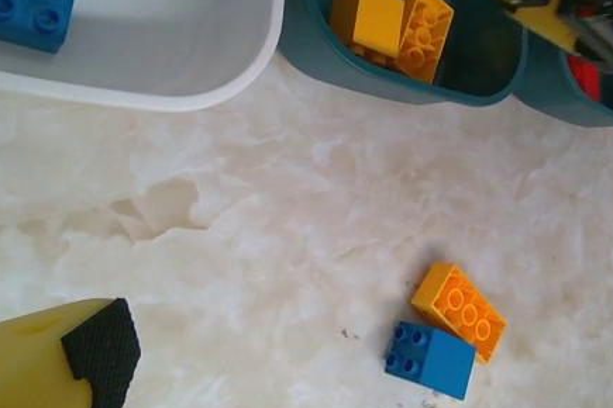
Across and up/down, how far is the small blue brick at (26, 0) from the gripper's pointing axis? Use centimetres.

14.8 cm to the left, 2.2 cm up

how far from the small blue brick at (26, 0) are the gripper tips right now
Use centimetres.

about 21.2 cm

